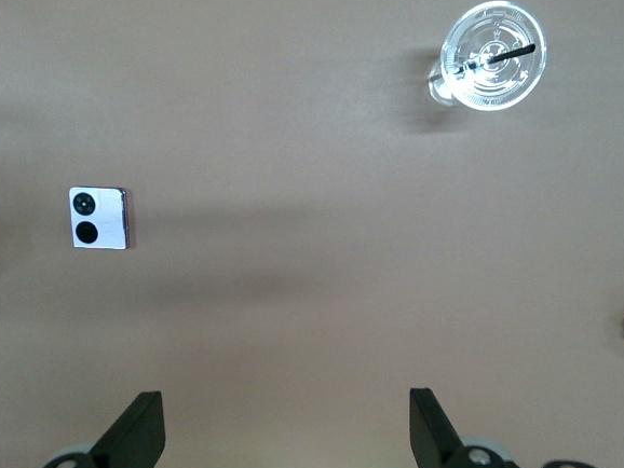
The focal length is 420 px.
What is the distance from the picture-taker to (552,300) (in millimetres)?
581

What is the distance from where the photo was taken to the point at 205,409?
2.110ft

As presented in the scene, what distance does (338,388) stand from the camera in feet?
2.049

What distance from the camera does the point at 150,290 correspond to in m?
0.609

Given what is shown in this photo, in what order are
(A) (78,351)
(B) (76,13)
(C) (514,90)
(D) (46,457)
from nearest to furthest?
(C) (514,90)
(B) (76,13)
(A) (78,351)
(D) (46,457)

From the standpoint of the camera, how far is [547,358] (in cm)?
59.8

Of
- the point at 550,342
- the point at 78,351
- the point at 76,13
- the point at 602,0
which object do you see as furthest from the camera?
the point at 78,351

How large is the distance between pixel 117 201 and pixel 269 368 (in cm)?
32.3

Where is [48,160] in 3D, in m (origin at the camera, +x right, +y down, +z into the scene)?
(-0.365, -0.102, 0.578)

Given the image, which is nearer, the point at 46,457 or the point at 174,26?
the point at 174,26

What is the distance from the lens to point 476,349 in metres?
0.601

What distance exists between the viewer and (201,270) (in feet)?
1.964

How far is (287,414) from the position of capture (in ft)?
2.091

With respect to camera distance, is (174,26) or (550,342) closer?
(174,26)

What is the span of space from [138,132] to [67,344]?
34.4 centimetres

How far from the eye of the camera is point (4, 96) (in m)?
0.564

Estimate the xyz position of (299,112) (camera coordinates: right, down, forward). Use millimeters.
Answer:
(-16, -158, 550)

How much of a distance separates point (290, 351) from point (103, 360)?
0.291 meters

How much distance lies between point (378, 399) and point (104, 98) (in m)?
0.577

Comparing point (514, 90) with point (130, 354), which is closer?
point (514, 90)

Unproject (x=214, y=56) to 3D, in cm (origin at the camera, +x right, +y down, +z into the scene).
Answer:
(-12.6, -22.8, 54.2)

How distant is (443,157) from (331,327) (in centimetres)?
28.2

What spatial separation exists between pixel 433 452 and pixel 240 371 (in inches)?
21.66
